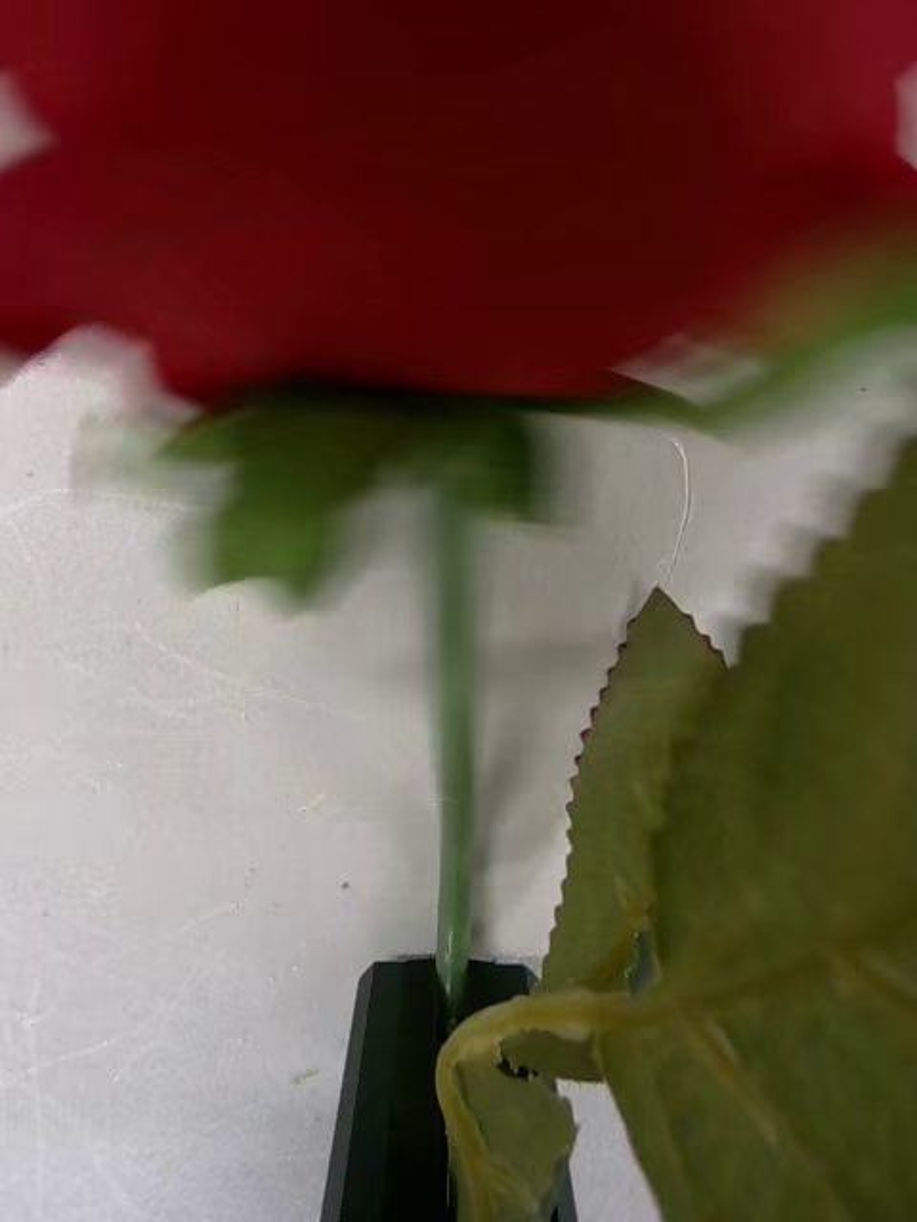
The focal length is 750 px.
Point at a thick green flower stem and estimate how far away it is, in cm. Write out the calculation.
Location: (453, 562)
Endpoints: (453, 495), (456, 1016)
Apparent size = sqrt((456 - 453)^2 + (1016 - 495)^2) = 521 px
Actual size: about 6.6 cm
Depth = focal length * actual size / apparent size = 750 * 6.6 / 521 = 9.5 cm
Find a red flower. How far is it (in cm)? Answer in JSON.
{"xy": [514, 197], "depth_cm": 8.4}
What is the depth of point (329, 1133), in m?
0.105
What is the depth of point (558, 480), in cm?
9.7
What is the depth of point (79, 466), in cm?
9.7
